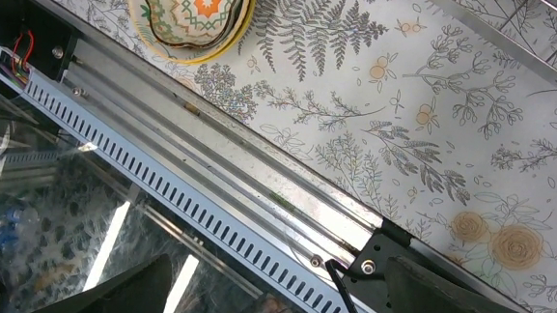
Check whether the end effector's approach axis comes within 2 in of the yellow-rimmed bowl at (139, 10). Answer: No
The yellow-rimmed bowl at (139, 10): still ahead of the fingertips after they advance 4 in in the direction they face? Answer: Yes
